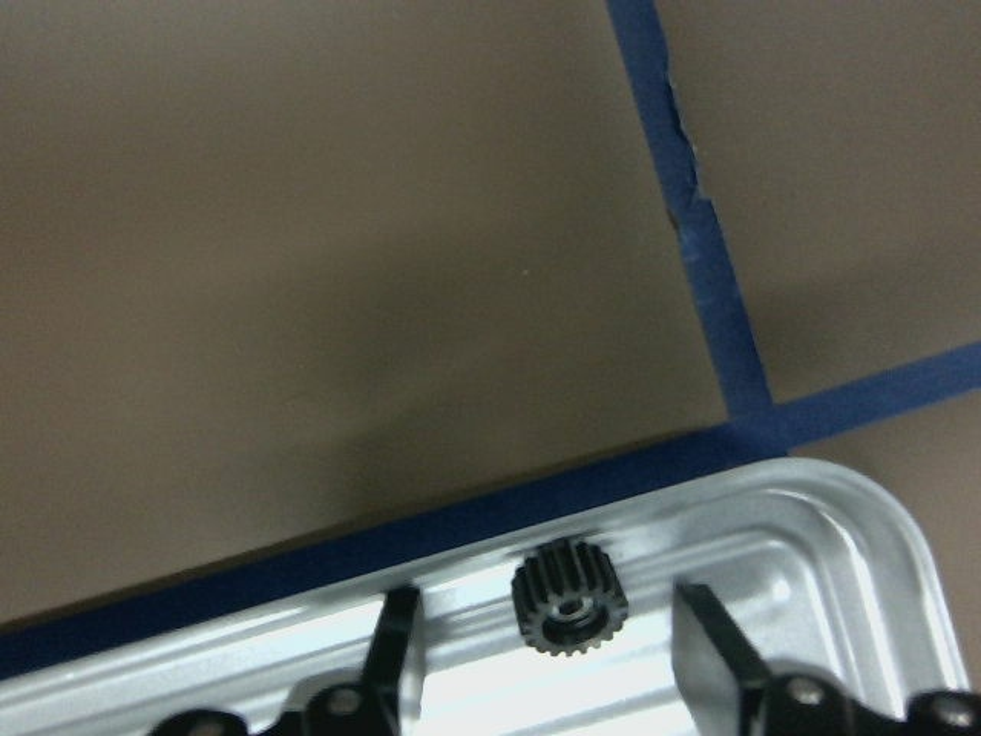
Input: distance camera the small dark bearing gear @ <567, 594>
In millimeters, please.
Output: about 135 millimeters
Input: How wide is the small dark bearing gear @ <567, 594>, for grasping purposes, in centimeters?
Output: about 2.1 centimeters
